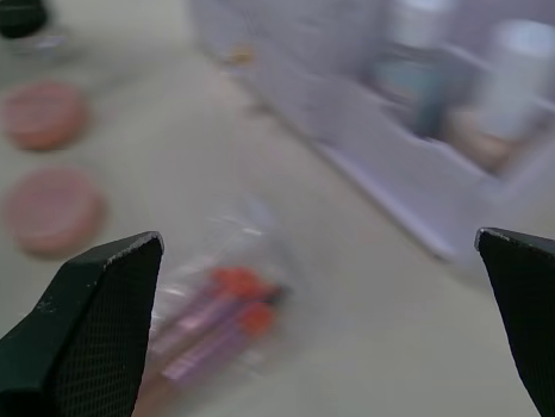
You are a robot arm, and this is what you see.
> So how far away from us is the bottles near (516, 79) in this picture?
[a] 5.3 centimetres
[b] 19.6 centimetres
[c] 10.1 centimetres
b
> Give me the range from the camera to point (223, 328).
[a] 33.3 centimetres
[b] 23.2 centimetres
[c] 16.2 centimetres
b
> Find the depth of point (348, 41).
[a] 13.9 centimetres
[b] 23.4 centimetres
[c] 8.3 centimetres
b
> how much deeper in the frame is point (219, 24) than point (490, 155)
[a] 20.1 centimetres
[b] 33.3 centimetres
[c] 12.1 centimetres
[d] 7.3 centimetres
c
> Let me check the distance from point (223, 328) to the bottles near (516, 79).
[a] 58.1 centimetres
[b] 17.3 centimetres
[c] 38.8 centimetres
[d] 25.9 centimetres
b
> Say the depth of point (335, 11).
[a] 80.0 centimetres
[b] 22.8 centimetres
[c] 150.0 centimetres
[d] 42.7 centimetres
b
